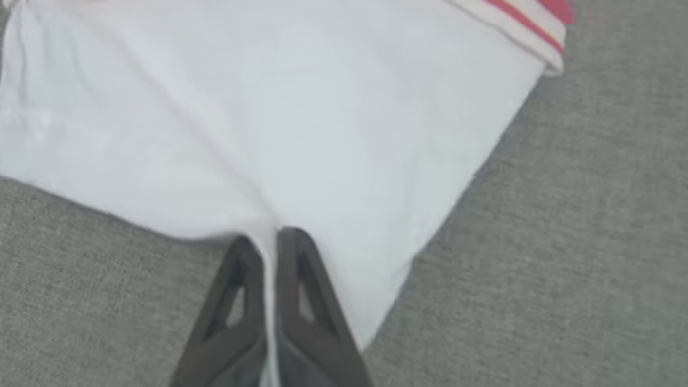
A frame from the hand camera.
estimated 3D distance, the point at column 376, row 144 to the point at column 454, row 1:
3.7 centimeters
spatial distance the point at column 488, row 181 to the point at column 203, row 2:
8.4 centimeters
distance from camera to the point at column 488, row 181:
15.7 centimeters
